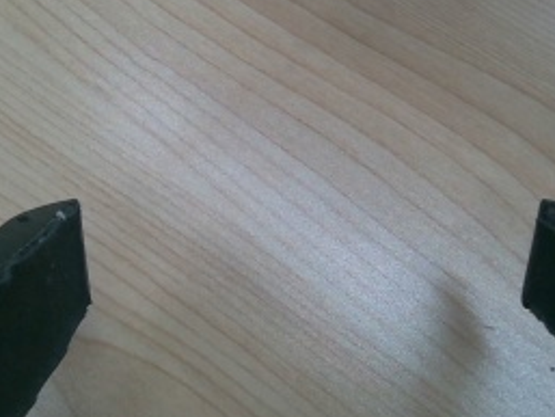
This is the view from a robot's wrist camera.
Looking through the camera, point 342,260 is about 121mm away.
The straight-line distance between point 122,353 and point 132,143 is 57mm.
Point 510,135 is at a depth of 134mm.
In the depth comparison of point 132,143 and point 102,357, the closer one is point 102,357.
